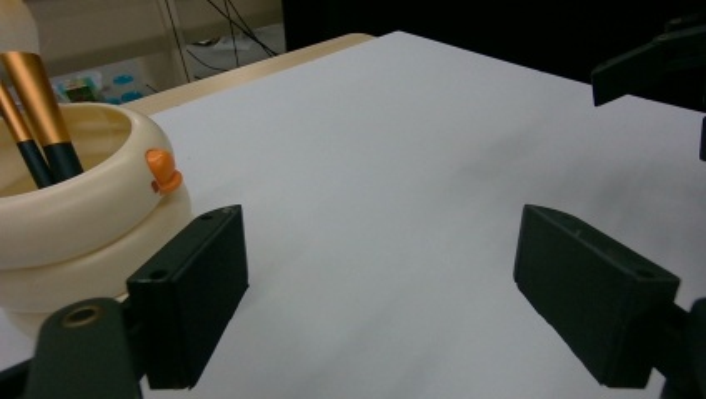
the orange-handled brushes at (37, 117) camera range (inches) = 7
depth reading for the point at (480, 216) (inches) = 11
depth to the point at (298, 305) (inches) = 9
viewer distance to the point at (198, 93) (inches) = 18
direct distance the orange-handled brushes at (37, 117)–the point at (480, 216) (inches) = 11
